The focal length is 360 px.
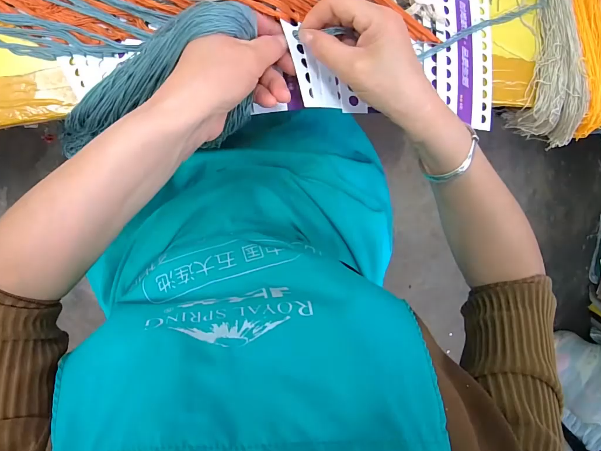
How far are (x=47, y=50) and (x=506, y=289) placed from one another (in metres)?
0.502

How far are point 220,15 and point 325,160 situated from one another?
25.5 centimetres

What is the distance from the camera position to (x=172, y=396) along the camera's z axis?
168 mm

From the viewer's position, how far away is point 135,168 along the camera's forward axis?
212 mm

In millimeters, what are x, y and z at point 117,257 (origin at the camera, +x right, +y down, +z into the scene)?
(-228, 46, 413)

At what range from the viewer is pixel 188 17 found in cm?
22.1

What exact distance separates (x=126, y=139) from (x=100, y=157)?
0.069ft

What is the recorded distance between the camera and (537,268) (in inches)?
11.61

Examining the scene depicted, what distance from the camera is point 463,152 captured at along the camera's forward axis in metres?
0.274

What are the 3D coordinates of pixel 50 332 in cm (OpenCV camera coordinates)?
(-19.2, 9.4, 22.8)

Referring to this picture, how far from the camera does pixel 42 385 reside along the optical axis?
18.6cm

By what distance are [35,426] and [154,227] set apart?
0.910ft

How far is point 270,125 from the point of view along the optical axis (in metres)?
0.451

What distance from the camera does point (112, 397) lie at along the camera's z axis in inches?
6.65

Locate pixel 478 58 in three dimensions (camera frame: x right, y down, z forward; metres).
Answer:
(0.206, -0.168, 0.328)

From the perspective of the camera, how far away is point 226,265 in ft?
0.927

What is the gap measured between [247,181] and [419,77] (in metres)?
0.225

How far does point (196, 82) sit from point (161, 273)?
6.31 inches
